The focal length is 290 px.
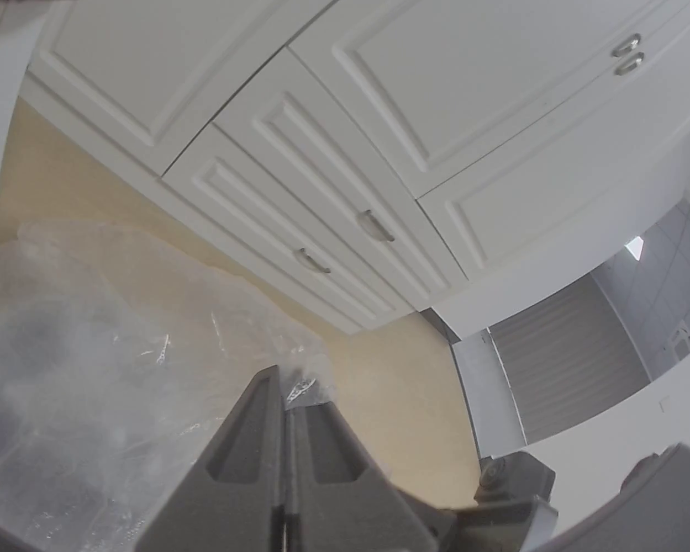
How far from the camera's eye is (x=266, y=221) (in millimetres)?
602

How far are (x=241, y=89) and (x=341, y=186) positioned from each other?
26.2 cm

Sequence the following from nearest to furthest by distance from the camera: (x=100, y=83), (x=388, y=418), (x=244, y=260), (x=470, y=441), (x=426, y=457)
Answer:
(x=100, y=83) → (x=244, y=260) → (x=388, y=418) → (x=426, y=457) → (x=470, y=441)

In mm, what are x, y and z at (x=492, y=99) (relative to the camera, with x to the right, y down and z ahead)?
(286, -305, 446)

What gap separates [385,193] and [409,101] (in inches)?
7.47

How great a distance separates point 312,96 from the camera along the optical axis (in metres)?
0.41

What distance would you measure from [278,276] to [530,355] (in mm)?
6928

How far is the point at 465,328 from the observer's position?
232.9cm

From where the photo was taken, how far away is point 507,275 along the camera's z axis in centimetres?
182.4

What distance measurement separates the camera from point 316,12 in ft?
1.01

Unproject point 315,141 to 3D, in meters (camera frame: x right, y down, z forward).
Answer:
(-0.047, -0.237, 0.470)

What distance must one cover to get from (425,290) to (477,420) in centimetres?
194.8

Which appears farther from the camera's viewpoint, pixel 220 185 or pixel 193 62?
pixel 220 185

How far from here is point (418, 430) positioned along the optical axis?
3.974ft

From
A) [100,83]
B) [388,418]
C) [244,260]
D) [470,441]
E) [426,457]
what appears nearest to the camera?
[100,83]

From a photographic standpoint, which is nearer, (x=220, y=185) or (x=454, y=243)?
(x=220, y=185)

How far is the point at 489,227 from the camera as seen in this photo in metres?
0.70

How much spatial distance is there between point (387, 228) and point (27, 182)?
28.92 inches

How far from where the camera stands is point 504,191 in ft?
2.02

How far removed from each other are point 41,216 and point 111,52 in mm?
312

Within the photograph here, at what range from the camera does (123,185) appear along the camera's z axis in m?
0.47

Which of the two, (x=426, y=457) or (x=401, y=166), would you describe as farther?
(x=426, y=457)

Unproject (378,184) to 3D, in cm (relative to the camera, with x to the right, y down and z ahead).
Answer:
(7.0, -17.9, 55.6)
